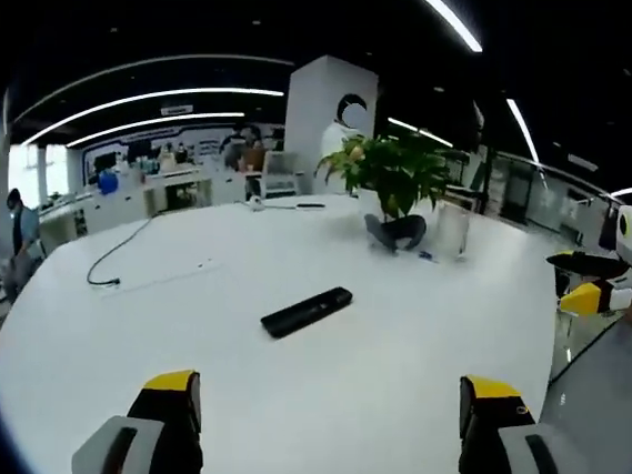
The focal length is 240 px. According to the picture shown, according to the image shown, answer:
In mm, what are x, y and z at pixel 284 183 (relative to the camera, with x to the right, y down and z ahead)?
(-357, -608, 2621)

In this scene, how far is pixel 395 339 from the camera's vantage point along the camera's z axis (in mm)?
284

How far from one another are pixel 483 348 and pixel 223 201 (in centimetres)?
251.5

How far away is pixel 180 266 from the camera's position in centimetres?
44.2

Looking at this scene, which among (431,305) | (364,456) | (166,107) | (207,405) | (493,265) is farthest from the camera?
(166,107)

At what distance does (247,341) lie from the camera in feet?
0.893

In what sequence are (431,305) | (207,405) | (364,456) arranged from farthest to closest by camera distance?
(431,305) → (207,405) → (364,456)

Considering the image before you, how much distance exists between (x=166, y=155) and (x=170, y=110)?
1095mm

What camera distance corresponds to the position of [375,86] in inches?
111.69

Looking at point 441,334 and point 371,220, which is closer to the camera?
point 441,334

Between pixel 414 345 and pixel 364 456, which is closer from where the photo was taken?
pixel 364 456

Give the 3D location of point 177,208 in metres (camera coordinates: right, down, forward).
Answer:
(-2.073, -0.471, 3.057)

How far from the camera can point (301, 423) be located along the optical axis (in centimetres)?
17.0

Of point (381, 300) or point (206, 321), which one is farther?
point (381, 300)

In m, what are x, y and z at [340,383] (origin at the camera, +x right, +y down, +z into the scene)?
(0.024, 0.158, 0.218)

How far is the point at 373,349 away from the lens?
0.880ft

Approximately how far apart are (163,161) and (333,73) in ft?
9.176

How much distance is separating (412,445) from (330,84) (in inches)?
125.60

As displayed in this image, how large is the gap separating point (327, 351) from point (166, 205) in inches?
140.85

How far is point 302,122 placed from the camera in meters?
2.979

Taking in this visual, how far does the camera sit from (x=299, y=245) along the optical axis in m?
0.575

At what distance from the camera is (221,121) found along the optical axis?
375.7 centimetres

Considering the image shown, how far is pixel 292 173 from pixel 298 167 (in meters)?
0.183
